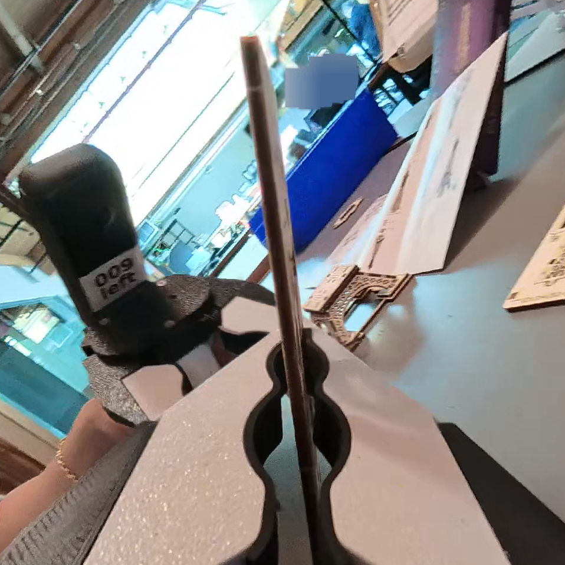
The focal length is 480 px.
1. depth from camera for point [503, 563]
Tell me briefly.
Roughly 0.061m from the viewpoint.
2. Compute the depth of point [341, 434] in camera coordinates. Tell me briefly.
I'd say 0.089m.
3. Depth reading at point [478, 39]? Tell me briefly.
About 0.390m from the camera.
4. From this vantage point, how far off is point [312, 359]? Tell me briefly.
Close to 0.118m.
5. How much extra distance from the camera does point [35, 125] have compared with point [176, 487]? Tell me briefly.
It's 5.359m deeper.
